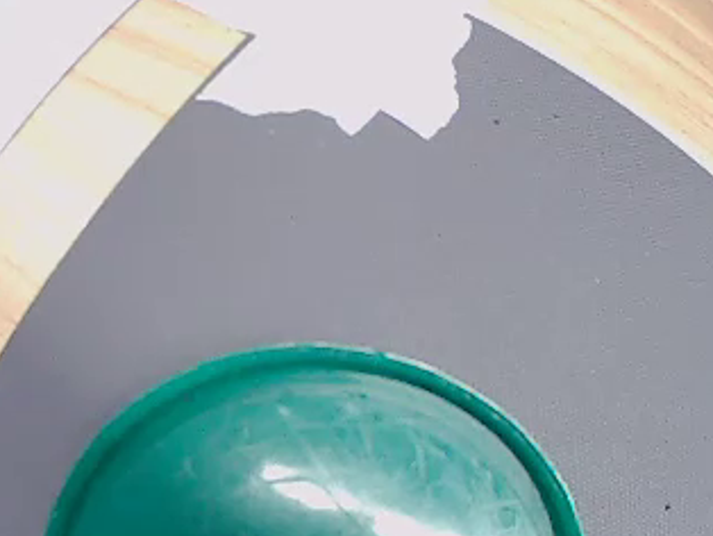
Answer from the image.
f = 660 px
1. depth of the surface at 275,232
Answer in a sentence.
The z-distance from the camera to the surface at 275,232 is 10.6 cm.
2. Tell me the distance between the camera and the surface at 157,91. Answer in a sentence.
Relative to the camera, the surface at 157,91 sits at a depth of 11.7 cm.
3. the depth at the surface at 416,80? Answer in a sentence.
From where the picture was taken, the surface at 416,80 is about 11.5 cm away.
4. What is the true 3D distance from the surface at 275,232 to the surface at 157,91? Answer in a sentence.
The distance separating the surface at 275,232 and the surface at 157,91 is roughly 4.0 cm.
